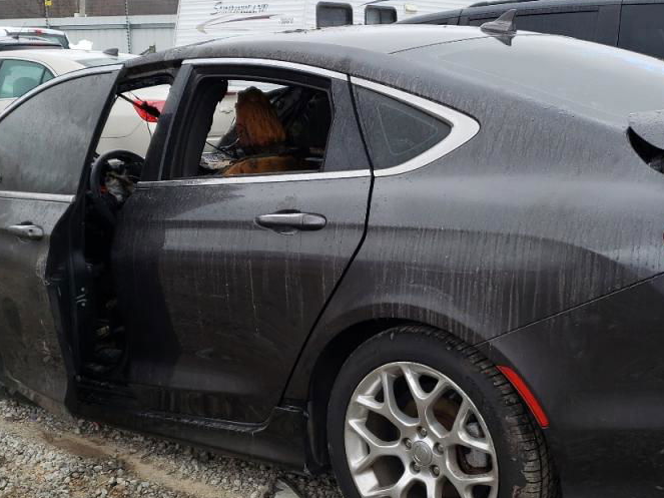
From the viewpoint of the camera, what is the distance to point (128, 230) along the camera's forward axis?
11.8 feet

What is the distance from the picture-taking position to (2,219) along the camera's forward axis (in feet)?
13.1

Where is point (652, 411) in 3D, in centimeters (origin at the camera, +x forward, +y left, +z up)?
(224, -79, -40)

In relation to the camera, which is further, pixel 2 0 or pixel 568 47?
pixel 2 0

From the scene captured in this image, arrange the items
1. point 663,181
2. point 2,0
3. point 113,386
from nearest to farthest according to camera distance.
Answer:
point 663,181 → point 113,386 → point 2,0

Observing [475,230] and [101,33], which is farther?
[101,33]

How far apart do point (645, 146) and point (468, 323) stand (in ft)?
2.12

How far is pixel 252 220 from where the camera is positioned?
3096mm

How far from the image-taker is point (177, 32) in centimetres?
1497

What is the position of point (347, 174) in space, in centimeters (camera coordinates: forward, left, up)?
(290, -5, 22)

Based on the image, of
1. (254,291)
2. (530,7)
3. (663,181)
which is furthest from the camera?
(530,7)

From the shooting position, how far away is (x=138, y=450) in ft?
13.0

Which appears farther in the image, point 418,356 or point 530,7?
point 530,7

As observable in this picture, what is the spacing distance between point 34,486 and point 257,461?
1.01 meters

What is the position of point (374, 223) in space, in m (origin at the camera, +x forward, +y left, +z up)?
(2.76, -0.12, 0.07)

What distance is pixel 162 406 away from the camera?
354 centimetres

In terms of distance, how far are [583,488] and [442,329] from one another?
1.86ft

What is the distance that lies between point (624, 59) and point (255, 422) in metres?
1.80

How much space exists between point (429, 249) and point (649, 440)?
2.57 ft

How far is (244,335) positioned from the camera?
10.4 ft

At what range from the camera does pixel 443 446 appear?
2638mm

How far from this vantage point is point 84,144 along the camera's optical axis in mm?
3782

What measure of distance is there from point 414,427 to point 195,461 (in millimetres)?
1408
